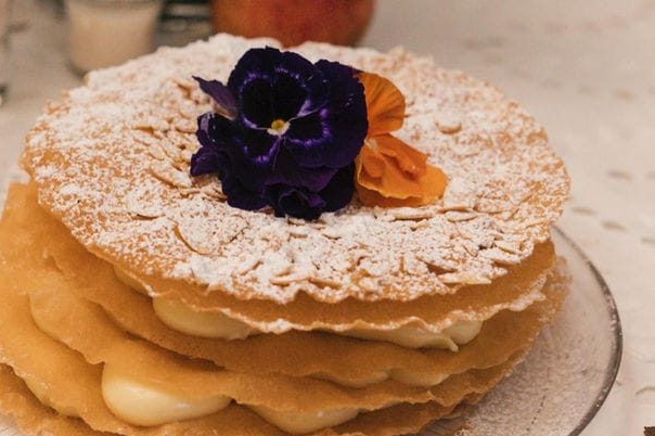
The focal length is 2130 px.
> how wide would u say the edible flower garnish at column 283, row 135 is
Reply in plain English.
Around 2.5 inches, I'd say.
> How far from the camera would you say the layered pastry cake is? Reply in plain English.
30.1 inches or so.
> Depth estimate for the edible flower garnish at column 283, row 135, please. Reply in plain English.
Its depth is about 31.5 inches.
